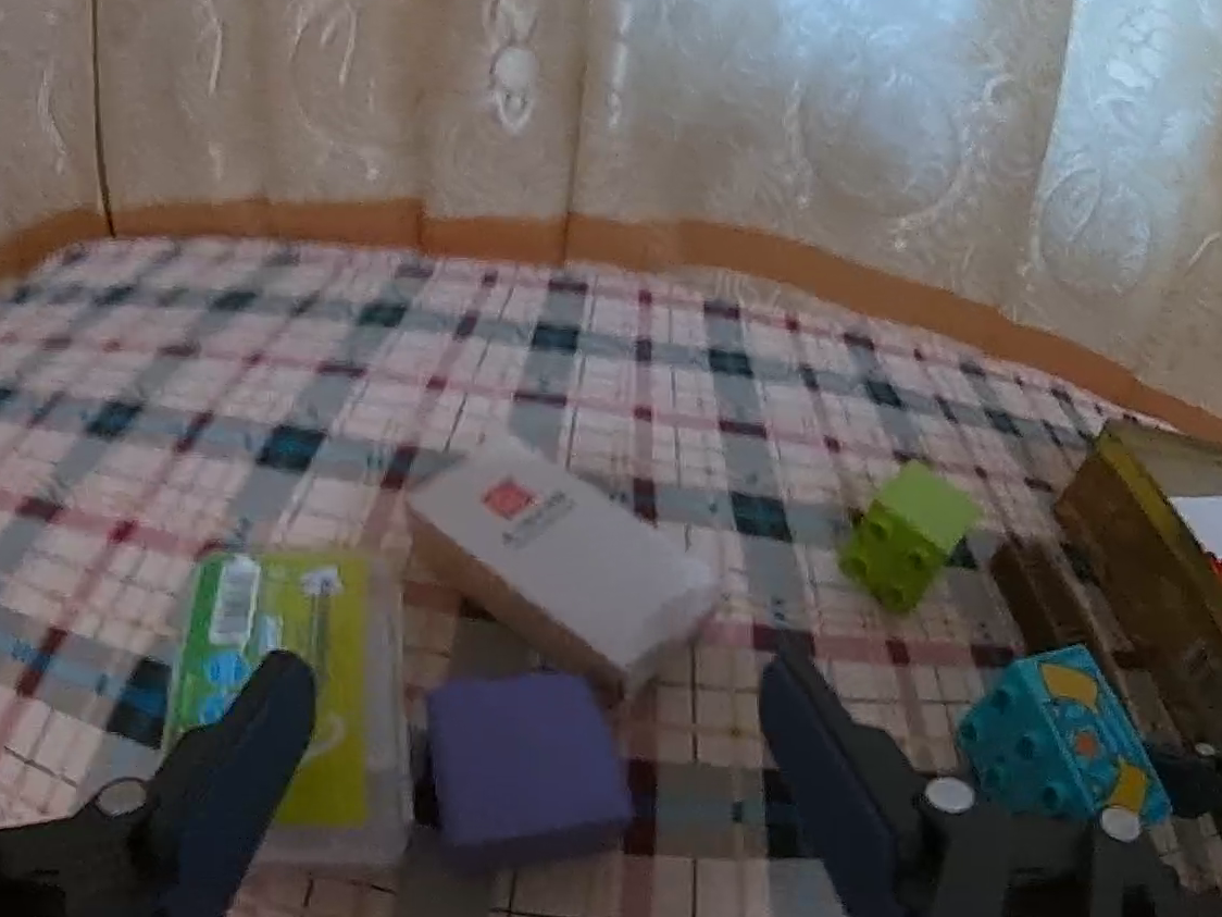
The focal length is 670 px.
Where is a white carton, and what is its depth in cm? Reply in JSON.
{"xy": [556, 568], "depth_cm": 16.3}
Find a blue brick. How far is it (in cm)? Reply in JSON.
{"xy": [1065, 742], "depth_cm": 11.9}
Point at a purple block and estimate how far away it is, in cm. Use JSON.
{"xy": [523, 775], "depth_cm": 12.7}
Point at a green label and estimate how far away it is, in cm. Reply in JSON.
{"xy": [348, 719], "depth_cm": 12.5}
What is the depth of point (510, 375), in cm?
27.6
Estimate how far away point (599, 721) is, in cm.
13.9
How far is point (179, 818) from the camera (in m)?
0.062
